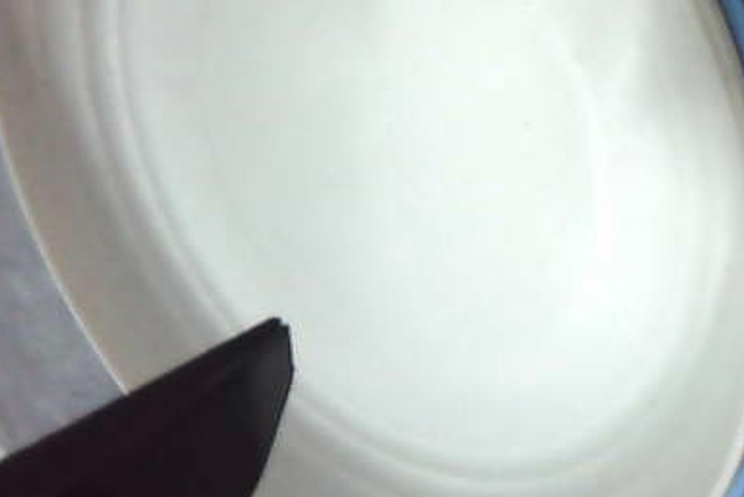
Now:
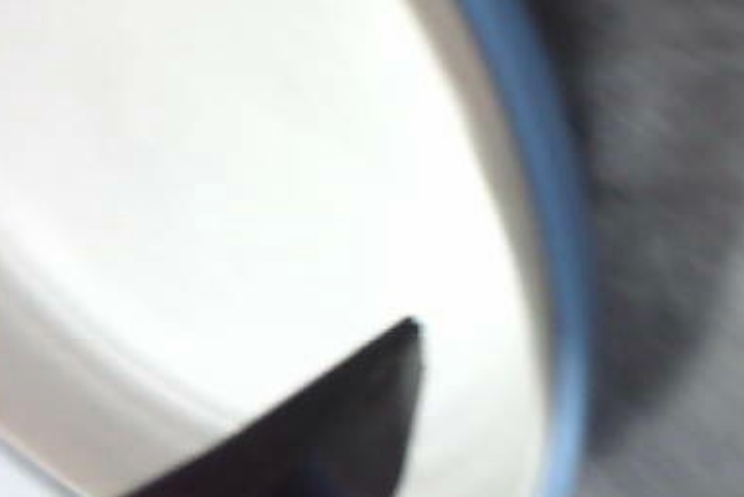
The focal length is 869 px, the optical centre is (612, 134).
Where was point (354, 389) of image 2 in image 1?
on the gripper
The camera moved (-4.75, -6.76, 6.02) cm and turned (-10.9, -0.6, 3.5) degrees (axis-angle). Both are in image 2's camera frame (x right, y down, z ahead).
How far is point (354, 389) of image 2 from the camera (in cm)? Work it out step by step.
Match in image 1: it moves with the camera, so can't triangulate
Depth by eye ≈ 9.9 cm
